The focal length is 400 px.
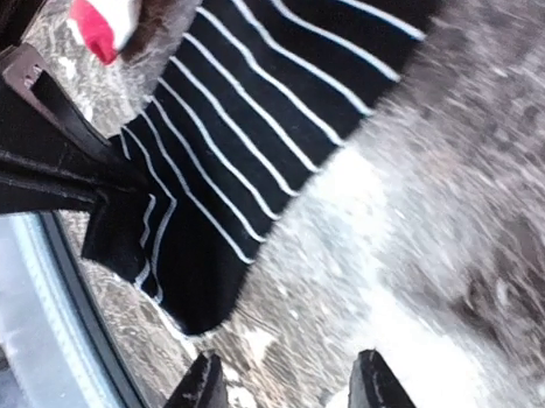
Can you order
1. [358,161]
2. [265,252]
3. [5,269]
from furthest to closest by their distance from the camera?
[5,269] → [265,252] → [358,161]

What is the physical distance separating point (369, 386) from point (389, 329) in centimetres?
5.1

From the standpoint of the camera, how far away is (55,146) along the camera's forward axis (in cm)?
10.9

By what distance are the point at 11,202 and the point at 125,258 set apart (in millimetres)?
44

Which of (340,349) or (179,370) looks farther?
(179,370)

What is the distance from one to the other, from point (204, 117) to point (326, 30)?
0.06m

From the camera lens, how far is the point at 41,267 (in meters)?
0.30

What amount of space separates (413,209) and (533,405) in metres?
0.07

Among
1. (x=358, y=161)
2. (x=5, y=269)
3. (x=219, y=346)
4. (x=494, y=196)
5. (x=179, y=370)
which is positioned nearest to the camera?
(x=494, y=196)

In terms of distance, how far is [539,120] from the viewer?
0.08 metres

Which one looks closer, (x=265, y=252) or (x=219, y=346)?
(x=265, y=252)

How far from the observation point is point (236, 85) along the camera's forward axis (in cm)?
13.1

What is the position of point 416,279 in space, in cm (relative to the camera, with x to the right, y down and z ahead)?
(3.9, 2.0, 10.4)

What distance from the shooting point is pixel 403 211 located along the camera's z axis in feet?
0.34

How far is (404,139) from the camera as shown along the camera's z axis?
3.95 inches

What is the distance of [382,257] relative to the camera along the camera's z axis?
0.11m

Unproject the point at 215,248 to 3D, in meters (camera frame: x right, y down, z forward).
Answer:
(-0.022, 0.017, 0.149)

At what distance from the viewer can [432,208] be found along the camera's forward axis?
3.86 inches

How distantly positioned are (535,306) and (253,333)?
102mm

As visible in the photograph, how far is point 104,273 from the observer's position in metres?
0.22

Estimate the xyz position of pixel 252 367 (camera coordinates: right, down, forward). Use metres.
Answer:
(-0.008, 0.066, 0.153)

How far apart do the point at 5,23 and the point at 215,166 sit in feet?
0.32
